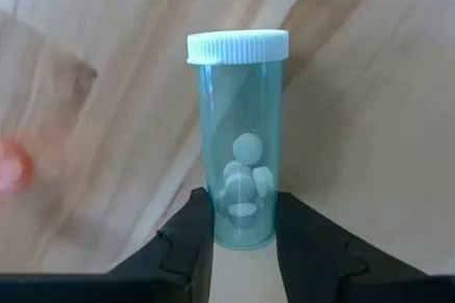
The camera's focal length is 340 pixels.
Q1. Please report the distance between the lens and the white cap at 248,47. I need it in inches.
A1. 3.0 in.

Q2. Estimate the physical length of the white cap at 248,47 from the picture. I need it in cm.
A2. 2.5 cm.

